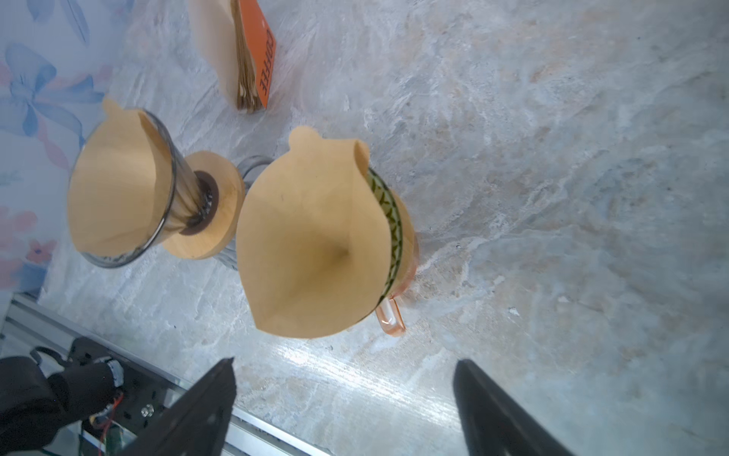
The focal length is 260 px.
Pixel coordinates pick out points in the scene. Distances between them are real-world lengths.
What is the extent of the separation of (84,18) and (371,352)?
799 mm

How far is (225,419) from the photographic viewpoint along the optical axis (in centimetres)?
8.6

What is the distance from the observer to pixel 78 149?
53.5 centimetres

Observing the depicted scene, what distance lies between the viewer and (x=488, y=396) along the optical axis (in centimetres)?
7.2

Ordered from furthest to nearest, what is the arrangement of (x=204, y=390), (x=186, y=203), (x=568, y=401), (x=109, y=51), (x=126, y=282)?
(x=109, y=51) > (x=126, y=282) > (x=568, y=401) > (x=186, y=203) > (x=204, y=390)

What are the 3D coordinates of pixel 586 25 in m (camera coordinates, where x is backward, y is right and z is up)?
(-0.271, 0.256, 0.200)

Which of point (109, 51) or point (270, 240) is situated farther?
point (109, 51)

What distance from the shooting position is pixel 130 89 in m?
0.48

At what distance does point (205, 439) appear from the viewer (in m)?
0.08

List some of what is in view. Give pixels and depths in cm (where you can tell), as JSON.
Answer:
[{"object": "orange jug", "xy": [390, 319], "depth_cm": 20.9}, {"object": "patterned dripper", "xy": [393, 220], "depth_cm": 12.6}, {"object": "glass dripper", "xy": [174, 198]}, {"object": "coffee filter", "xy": [311, 233], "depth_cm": 17.6}]

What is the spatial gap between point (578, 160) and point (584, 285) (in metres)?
0.11

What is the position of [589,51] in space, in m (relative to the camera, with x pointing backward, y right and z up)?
(-0.266, 0.255, 0.172)

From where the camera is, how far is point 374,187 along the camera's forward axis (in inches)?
5.00

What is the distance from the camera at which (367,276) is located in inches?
4.91

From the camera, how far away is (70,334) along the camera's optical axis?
1.386 feet

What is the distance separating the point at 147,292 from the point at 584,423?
1.761 ft

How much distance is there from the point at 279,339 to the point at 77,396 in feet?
0.85

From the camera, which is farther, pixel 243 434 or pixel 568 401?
pixel 243 434
